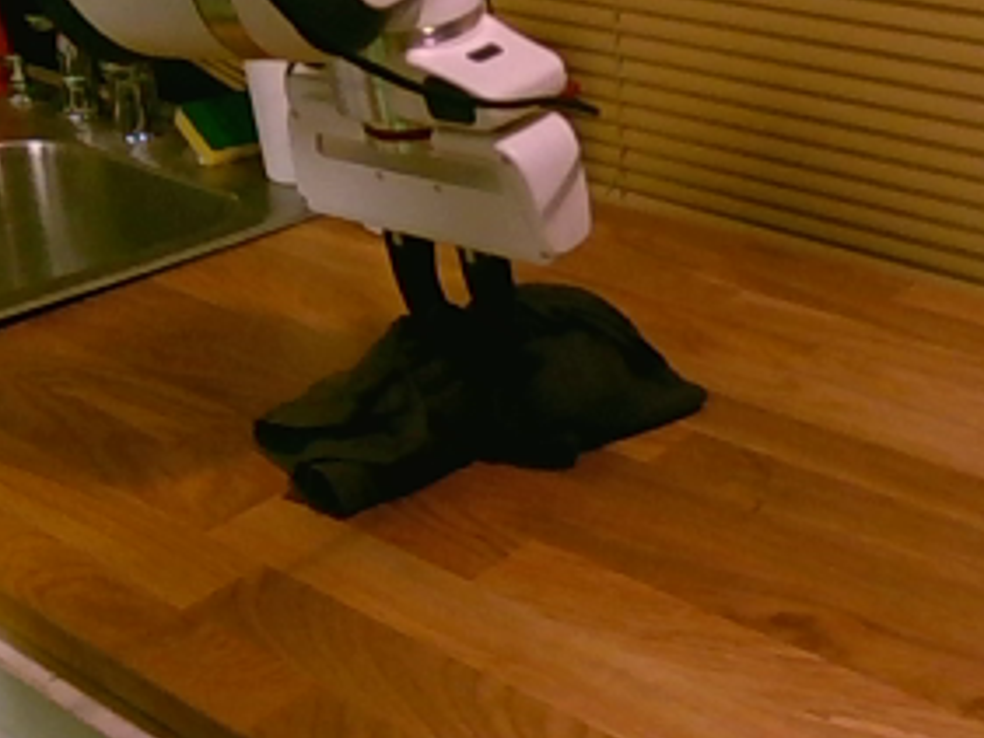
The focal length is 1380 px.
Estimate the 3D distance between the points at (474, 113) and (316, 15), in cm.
10.5
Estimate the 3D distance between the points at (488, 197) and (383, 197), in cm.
8.4
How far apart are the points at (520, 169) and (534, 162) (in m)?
0.008
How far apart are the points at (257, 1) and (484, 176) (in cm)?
16.2
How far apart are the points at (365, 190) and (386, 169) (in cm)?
2.6
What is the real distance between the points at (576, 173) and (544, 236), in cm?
3.7
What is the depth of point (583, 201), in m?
0.726
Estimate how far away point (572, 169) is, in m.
0.716
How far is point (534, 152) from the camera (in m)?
0.696
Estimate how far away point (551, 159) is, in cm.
70.4
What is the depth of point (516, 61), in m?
0.701
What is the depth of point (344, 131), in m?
0.769
